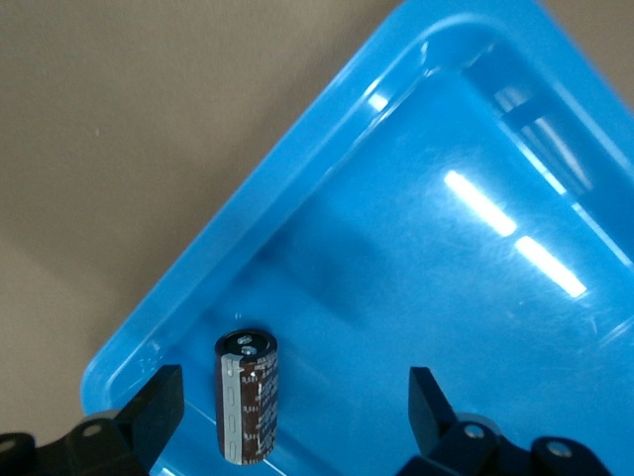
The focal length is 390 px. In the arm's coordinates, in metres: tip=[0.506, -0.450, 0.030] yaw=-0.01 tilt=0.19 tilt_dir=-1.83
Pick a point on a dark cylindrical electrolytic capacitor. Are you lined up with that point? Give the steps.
Dark cylindrical electrolytic capacitor: pixel (248, 396)
Going straight down, the gripper lands at: (303, 342)
Gap right in the image ≈ -0.024 m
Gap up in the image ≈ -0.013 m
Image right, in the arm's axes = (cos(yaw), sin(yaw)) = (cos(-0.01), sin(-0.01)) = (1.000, -0.010)
Image up, in the arm's axes = (-sin(yaw), cos(yaw)) = (0.010, 1.000)
Move = gap right × image right + gap up × image up = -0.024 × (1.000, -0.010) + (-0.013) × (0.010, 1.000) = (-0.024, -0.013) m
New position = tip + move = (0.506, -0.450) + (-0.024, -0.013) = (0.482, -0.463) m
Distance to move = √((-0.024)² + (-0.013)²) = 0.027 m
Lined up (within 0.02 m)? 0.027 ≥ 0.02, so no
